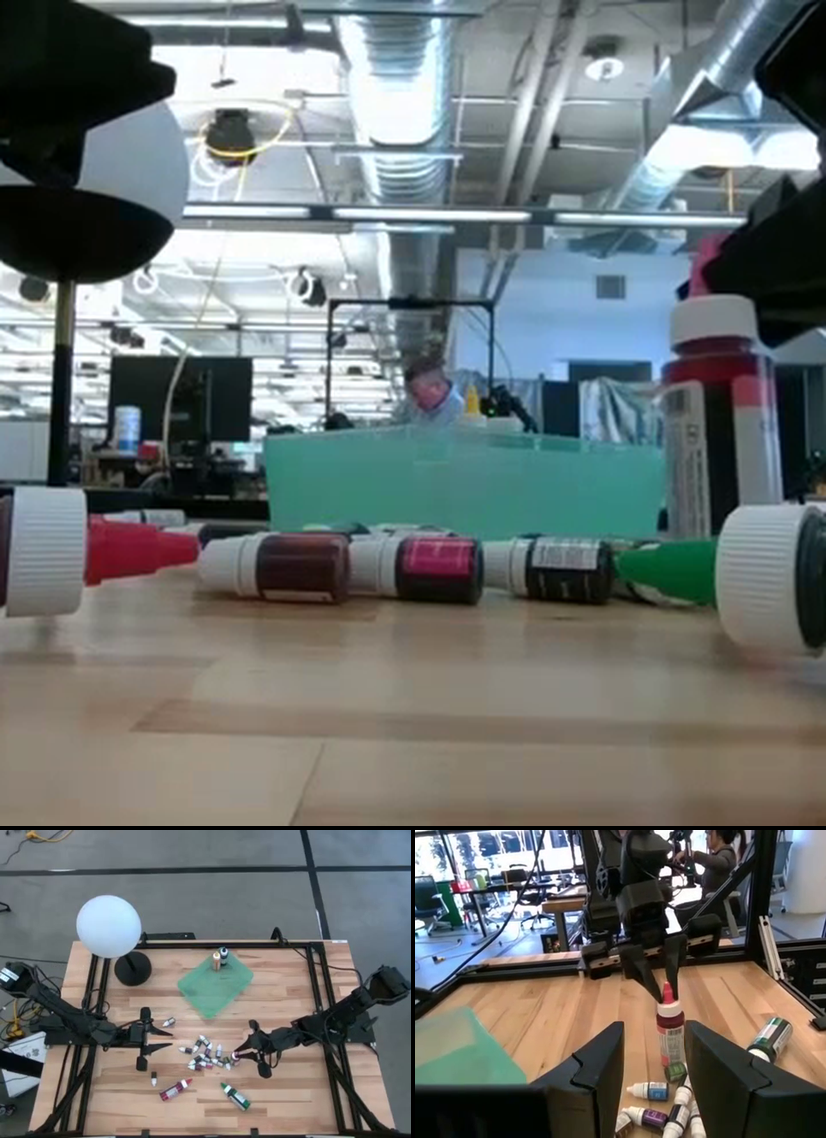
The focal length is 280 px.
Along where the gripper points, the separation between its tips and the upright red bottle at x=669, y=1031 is 19.5 cm.
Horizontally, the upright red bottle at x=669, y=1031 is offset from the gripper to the right.
